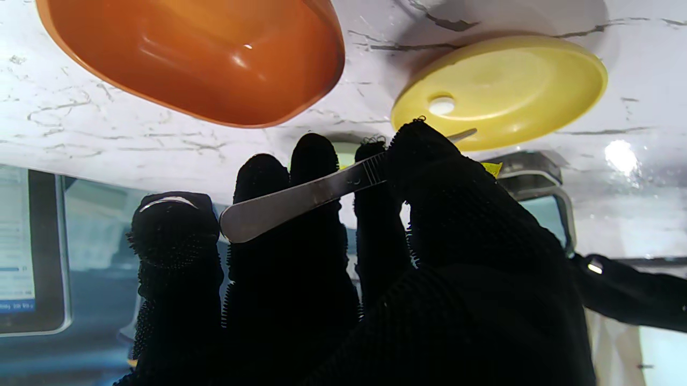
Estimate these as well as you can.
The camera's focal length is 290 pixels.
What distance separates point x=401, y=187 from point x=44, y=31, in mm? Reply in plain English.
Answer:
Point x=401, y=187 and point x=44, y=31 are 204 millimeters apart.
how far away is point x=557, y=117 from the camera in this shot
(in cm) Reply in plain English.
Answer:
From where the picture was taken, point x=557, y=117 is about 16.4 centimeters away.
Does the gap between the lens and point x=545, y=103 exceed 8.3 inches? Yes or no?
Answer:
no
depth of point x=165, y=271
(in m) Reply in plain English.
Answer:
The z-distance from the camera to point x=165, y=271 is 0.091 meters.
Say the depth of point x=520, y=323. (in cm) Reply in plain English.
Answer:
The camera sees point x=520, y=323 at a depth of 4.6 centimeters.
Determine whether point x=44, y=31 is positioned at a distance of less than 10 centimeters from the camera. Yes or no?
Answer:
no
